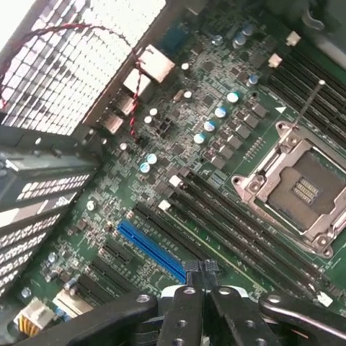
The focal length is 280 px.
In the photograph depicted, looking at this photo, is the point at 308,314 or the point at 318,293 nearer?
the point at 308,314

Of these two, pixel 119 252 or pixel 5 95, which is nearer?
pixel 5 95

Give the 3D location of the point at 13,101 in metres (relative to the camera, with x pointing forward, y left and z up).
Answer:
(0.132, 0.073, 0.033)

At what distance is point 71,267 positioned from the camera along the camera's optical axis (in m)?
0.25

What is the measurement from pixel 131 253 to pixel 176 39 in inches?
7.03

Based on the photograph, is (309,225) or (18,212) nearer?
(18,212)

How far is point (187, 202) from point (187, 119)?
0.223ft

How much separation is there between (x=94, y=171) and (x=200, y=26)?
0.473ft

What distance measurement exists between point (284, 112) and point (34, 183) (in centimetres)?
18.5

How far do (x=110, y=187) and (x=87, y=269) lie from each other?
0.247ft

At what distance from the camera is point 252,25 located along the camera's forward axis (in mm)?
220

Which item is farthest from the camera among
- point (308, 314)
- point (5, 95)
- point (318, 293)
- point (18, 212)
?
point (318, 293)

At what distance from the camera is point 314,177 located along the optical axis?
0.22 meters

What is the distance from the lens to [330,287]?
21.1cm

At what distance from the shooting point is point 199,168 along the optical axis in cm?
23.3

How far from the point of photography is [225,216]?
22.7cm

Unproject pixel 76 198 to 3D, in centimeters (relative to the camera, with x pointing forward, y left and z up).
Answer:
(24.4, 8.2, -2.2)

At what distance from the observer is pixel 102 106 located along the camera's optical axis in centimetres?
21.3

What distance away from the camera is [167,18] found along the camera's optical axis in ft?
0.67

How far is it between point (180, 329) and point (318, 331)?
0.04 metres

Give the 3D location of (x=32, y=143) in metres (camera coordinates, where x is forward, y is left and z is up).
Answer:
(0.168, 0.082, 0.017)

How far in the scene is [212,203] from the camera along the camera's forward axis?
0.23m

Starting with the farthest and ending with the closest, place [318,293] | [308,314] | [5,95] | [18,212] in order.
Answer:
[318,293] → [18,212] → [5,95] → [308,314]
